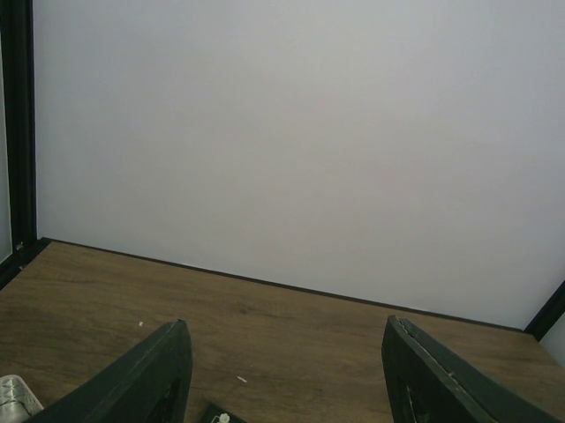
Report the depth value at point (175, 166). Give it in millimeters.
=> 635 mm
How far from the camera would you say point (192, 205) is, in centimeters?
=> 67.3 cm
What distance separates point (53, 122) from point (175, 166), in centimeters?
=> 21.2 cm
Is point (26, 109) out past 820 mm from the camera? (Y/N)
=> N
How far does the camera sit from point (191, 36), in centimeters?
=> 54.1 cm
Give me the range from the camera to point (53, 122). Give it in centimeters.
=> 58.5 cm
